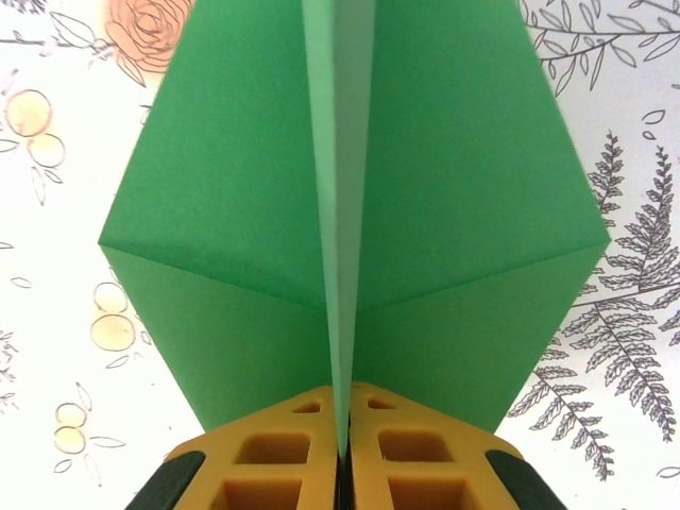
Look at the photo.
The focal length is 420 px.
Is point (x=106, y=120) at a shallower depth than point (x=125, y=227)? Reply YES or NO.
NO
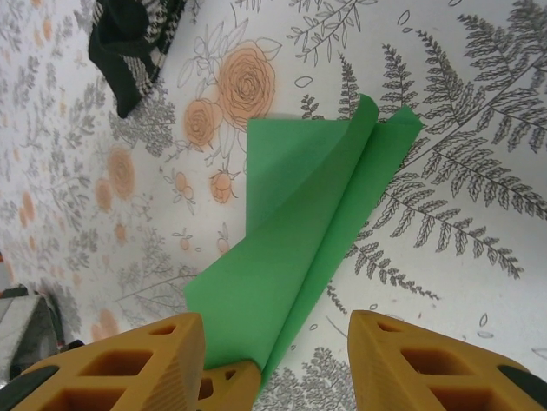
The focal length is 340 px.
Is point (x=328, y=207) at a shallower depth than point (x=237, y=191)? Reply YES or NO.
YES
